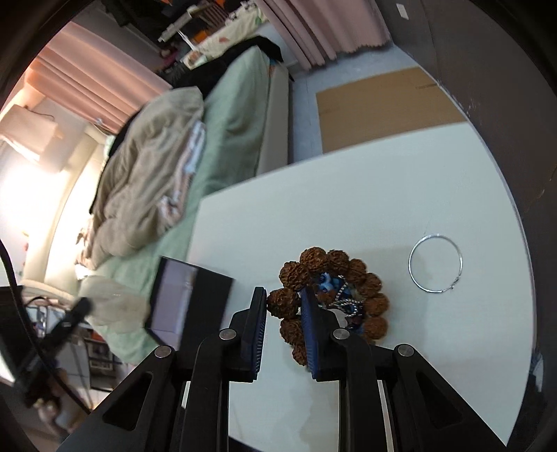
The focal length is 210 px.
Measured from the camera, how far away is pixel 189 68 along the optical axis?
1166 mm

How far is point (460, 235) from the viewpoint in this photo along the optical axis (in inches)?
5.45

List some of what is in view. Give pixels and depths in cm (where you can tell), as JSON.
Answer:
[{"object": "thin silver hoop", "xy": [436, 263]}, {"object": "white table", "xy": [348, 209], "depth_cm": 21.3}, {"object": "bead bracelet", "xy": [334, 296]}]

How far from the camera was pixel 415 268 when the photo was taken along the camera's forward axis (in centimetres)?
15.6

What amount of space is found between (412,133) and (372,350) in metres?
0.238

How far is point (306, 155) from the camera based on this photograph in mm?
908

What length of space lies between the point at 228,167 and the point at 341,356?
1.617 ft

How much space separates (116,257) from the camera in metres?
0.611

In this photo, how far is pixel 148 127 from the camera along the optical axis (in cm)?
52.3

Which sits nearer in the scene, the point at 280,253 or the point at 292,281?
the point at 292,281

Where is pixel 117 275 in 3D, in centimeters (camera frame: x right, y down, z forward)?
(-53.9, 12.1, 54.8)

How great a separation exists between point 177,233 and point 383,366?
0.418 m

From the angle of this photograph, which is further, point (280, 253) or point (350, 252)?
point (280, 253)

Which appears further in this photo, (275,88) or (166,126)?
(275,88)

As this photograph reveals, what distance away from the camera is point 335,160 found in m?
0.244

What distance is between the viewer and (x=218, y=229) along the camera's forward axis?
0.317m

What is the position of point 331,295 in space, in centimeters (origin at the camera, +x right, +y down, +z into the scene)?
(3.8, 4.3, 15.6)
